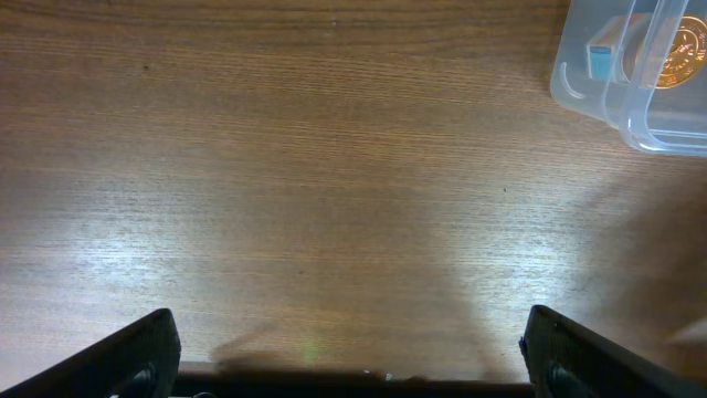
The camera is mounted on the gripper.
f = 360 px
[request] In image terms, is the container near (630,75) left of the end effector?
[reply] no
[request] vertical offset, wrist-cam image, gripper line to the container
[reply] up 2.0 in
[request] For this image, determine the depth of the container.
[reply] 6.5 in
